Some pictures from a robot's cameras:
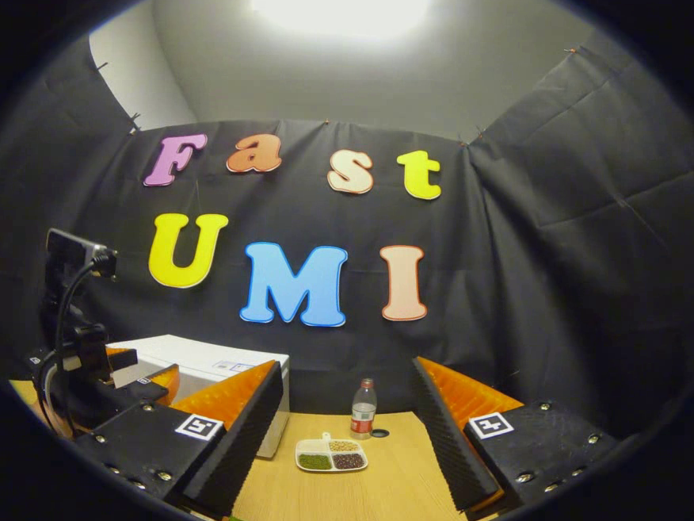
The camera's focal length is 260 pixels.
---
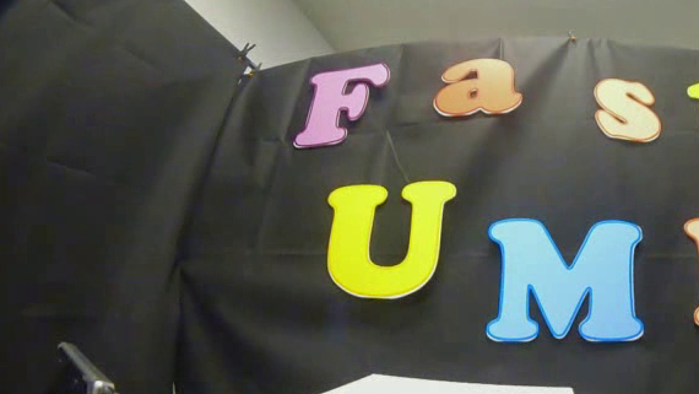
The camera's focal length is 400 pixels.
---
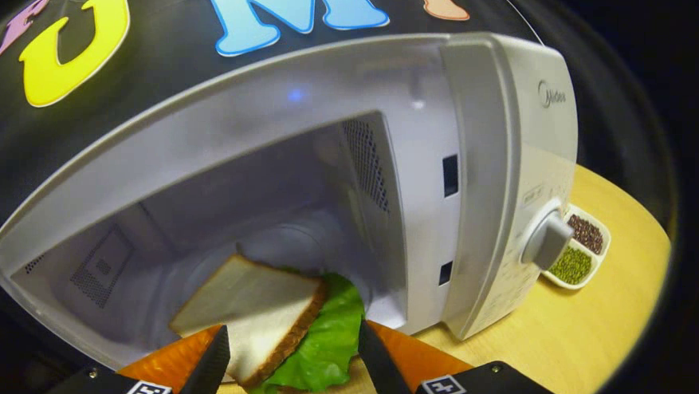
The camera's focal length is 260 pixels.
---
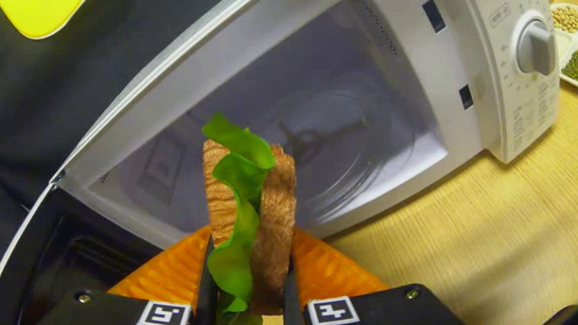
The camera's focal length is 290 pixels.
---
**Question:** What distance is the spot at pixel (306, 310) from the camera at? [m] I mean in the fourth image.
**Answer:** 0.079 metres

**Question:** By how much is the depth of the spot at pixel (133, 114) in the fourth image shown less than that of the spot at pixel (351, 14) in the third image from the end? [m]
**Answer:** 2.240 metres

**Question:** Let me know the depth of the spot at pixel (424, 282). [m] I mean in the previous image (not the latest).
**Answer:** 0.148 metres

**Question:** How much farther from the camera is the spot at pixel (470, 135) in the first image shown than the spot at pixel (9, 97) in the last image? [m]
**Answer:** 0.619 metres

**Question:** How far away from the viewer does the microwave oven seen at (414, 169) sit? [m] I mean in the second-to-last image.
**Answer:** 0.109 metres

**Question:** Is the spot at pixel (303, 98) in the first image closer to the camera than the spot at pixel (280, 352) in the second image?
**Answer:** no

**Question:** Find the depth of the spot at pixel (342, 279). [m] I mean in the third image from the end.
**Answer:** 0.904 metres

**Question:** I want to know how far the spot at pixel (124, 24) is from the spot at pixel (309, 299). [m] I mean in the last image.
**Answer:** 0.498 metres

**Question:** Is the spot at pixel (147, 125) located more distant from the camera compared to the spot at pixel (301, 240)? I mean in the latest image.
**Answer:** yes

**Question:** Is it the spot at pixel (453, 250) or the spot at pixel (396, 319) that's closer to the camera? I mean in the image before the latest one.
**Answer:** the spot at pixel (453, 250)

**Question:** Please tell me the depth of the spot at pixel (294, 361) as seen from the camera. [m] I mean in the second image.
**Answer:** 0.882 metres

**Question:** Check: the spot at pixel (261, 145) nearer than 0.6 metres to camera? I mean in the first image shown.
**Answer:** no

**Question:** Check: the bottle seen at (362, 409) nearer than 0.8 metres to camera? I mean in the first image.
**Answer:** yes

